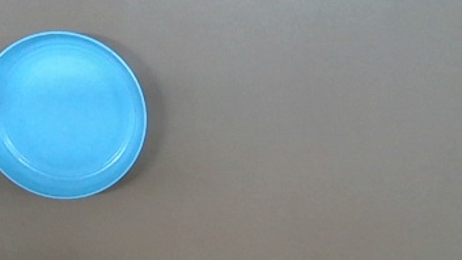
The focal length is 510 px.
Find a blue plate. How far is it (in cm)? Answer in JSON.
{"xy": [60, 111], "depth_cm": 59.7}
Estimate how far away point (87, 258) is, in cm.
64.5
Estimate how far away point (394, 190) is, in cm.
62.7
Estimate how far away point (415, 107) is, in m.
0.61
